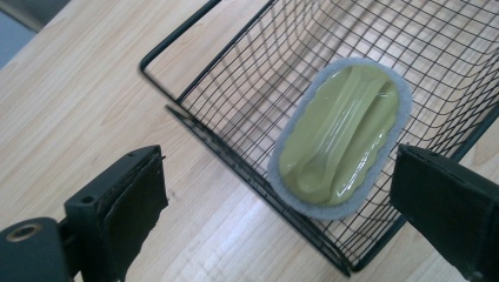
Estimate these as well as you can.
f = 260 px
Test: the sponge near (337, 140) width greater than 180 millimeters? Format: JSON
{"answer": false}
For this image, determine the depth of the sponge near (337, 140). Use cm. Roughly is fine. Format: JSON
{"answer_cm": 17}
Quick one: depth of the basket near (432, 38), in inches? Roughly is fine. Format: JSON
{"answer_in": 9}
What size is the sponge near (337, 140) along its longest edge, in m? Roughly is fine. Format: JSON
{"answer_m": 0.13}
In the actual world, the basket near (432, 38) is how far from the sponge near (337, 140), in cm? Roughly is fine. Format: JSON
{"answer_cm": 15}
